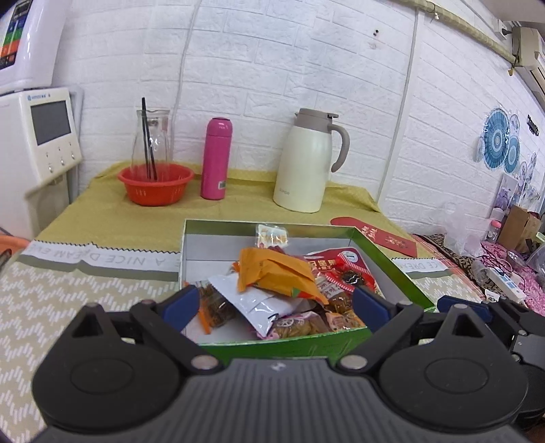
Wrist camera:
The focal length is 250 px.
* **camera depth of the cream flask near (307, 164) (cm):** 59.4
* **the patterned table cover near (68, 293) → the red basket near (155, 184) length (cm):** 28.4
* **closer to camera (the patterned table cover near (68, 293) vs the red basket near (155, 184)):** patterned table cover
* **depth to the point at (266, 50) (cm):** 54.4
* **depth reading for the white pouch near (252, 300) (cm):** 23.1
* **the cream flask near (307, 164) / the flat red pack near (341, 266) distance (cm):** 33.3
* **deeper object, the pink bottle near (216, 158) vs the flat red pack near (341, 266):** pink bottle
